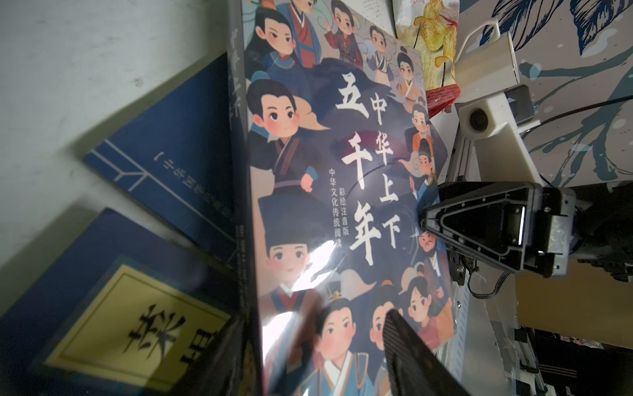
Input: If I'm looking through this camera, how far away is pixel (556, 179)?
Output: approx. 55.8 cm
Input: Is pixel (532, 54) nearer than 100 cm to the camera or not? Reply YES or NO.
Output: YES
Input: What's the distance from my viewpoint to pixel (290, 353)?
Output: approx. 9.1 cm
